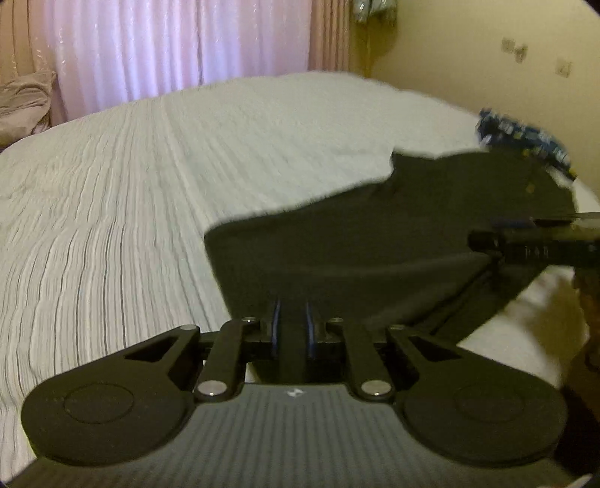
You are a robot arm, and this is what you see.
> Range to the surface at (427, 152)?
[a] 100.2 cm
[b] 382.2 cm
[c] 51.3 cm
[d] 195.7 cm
c
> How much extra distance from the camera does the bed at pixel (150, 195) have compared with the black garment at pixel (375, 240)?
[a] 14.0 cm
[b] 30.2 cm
a
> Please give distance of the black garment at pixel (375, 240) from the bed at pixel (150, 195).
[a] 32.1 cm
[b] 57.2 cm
a
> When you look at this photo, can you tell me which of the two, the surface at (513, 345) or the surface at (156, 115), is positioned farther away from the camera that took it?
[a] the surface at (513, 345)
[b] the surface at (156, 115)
b
